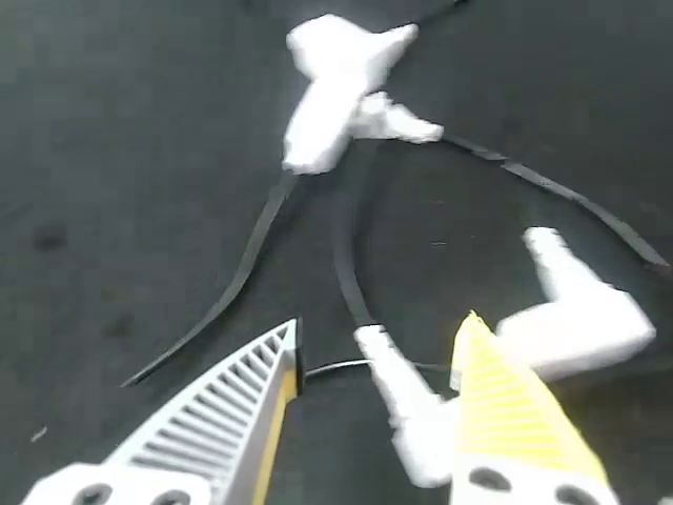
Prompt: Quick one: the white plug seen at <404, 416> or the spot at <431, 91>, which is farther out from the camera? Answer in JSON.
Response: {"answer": "spot at <431, 91>"}

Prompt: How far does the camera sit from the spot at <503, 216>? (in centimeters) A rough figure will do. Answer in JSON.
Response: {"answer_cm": 23}

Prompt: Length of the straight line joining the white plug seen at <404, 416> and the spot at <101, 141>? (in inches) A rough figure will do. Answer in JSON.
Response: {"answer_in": 8}

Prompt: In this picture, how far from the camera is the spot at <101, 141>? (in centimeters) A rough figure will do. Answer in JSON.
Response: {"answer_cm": 26}

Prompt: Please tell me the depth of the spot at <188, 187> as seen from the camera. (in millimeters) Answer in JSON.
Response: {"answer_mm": 244}

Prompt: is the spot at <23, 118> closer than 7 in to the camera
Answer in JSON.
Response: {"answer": false}

